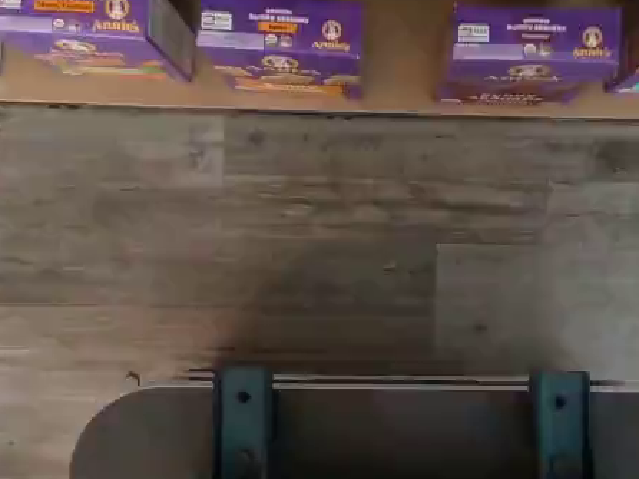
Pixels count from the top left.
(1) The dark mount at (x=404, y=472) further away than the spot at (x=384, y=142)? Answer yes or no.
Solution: No
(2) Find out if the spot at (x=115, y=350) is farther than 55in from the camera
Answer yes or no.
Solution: No
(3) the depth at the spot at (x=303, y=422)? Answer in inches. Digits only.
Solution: 26.2
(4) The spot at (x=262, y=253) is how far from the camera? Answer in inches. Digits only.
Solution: 39.3
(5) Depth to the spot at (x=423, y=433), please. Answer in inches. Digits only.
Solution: 26.0
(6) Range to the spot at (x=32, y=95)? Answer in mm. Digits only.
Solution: 944
